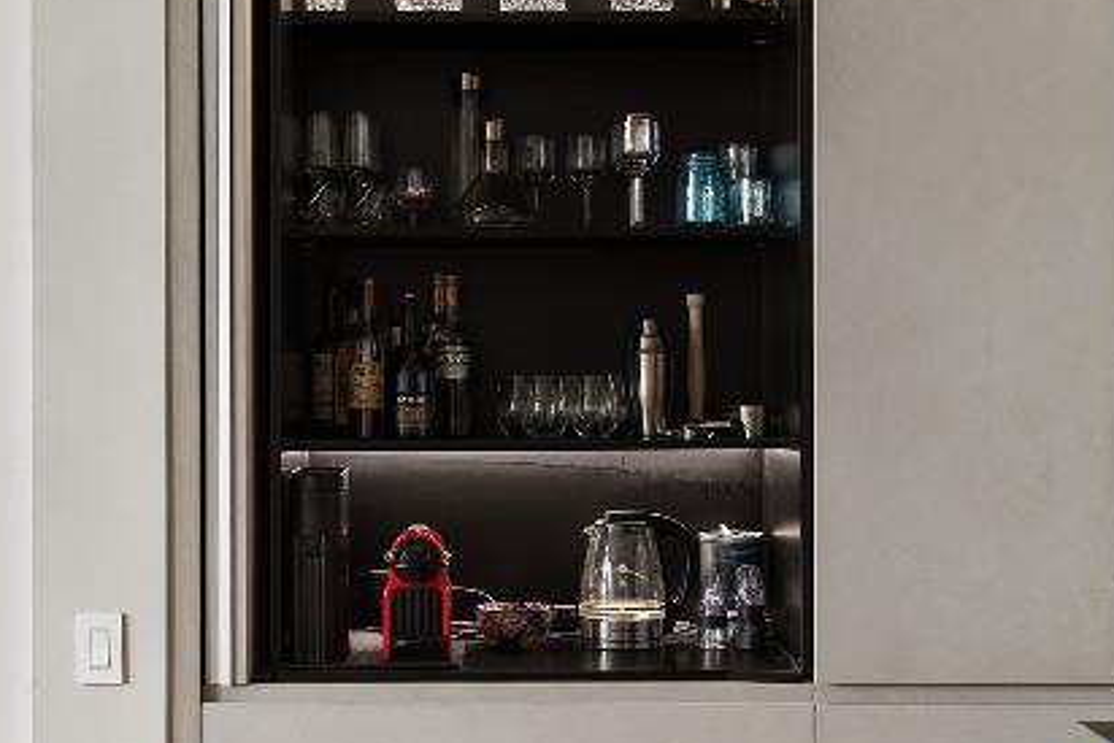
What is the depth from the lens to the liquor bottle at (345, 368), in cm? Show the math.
Edges: (354, 282), (345, 436)
True span parallel to the image plane ≈ 27.9 cm
Span in the image = √((354 − 345)² + (436 − 282)²) = 154 px
Focal length ≈ 1910 px
Distance from the camera = focal length × true span ÷ span in the image = 1910 × 27.9 ÷ 154 = 346.0 cm
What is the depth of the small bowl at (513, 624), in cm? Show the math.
Edges: (473, 623), (551, 627)
True span parallel to the image plane ≈ 13.6 cm
Span in the image = √((551 − 473)² + (627 − 623)²) = 78 px
Distance from the camera = focal length × true span ÷ span in the image = 1910 × 13.6 ÷ 78 = 333.0 cm
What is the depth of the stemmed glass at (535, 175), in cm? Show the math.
Edges: (534, 133), (538, 217)
True span parallel to the image plane ≈ 15.0 cm
Span in the image = √((538 − 534)² + (217 − 133)²) = 84 px
Distance from the camera = focal length × true span ÷ span in the image = 1910 × 15.0 ÷ 84 = 341.1 cm
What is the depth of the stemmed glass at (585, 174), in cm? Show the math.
Edges: (585, 133), (585, 227)
True span parallel to the image plane ≈ 16.7 cm
Span in the image = 227 − 133 = 94 px
Distance from the camera = focal length × true span ÷ span in the image = 1910 × 16.7 ÷ 94 = 339.3 cm
